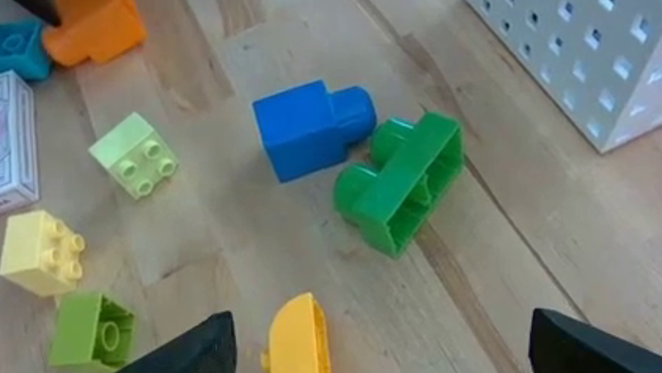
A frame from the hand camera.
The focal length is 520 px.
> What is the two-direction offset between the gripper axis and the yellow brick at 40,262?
The in-plane displacement from the gripper axis to the yellow brick at 40,262 amounts to 6.2 inches left and 1.3 inches down.
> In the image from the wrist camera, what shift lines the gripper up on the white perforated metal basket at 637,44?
Needs 4.0 inches right and 2.4 inches up to point at the white perforated metal basket.
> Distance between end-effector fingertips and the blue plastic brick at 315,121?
Looks like 6.5 inches.
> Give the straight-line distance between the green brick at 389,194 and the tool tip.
About 4.9 inches.
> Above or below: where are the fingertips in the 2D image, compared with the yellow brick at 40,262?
The fingertips appear below the yellow brick at 40,262 in the 2D image.
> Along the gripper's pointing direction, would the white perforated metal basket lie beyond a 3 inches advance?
yes
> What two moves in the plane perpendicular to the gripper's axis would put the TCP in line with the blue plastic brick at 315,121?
The in-plane displacement from the gripper axis to the blue plastic brick at 315,121 amounts to 1.1 inches left and 1.1 inches up.
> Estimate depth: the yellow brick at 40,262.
The yellow brick at 40,262 sits about 9.5 inches away.
